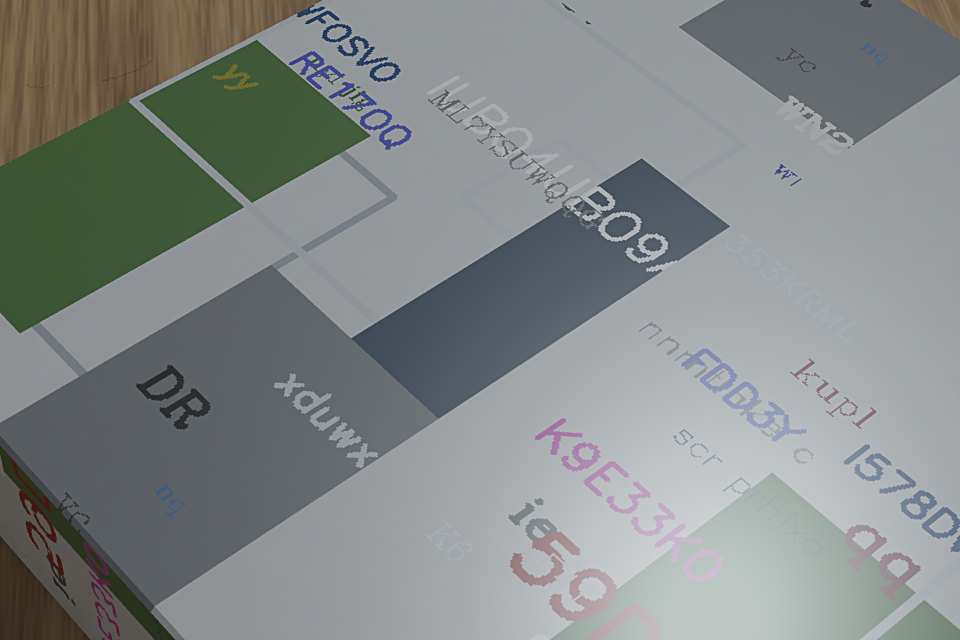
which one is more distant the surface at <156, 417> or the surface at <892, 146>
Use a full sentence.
In terms of distance to the camera, between the surface at <156, 417> and the surface at <892, 146> the larger belongs to the surface at <892, 146>.

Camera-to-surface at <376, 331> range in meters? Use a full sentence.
In camera coordinates, the surface at <376, 331> has a depth of 0.331m.

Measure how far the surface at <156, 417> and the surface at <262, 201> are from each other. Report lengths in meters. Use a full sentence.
The surface at <262, 201> lies at a distance from the surface at <156, 417> of about 0.050m.

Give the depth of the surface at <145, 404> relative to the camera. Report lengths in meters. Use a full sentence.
Looking through the camera, the surface at <145, 404> is about 0.319m away.

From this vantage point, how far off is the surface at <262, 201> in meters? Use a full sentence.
The depth of the surface at <262, 201> is 0.350m.

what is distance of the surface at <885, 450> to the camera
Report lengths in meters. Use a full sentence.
The camera sees the surface at <885, 450> at a depth of 0.318m.

